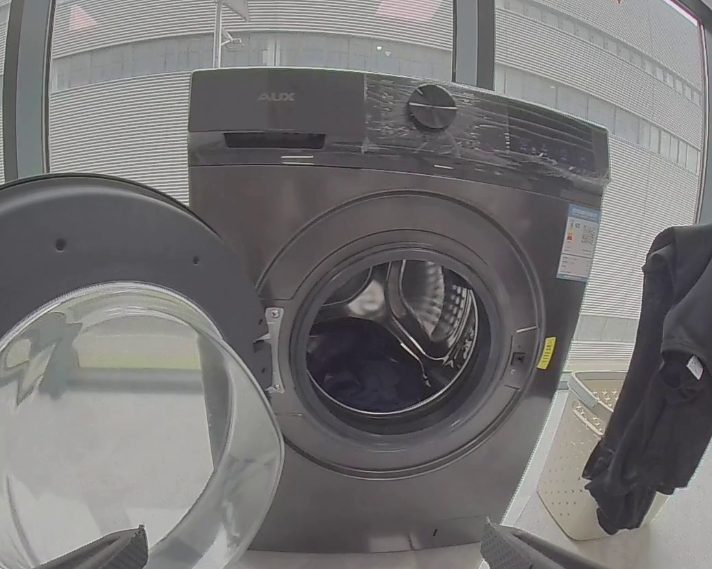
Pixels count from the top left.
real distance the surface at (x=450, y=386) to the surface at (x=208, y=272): 0.468 m
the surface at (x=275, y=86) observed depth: 0.399 m
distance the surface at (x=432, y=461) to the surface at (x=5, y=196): 0.649 m
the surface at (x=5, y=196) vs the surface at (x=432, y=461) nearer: the surface at (x=5, y=196)
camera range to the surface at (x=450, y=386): 0.617 m
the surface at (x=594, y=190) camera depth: 0.484 m
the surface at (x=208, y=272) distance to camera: 0.327 m
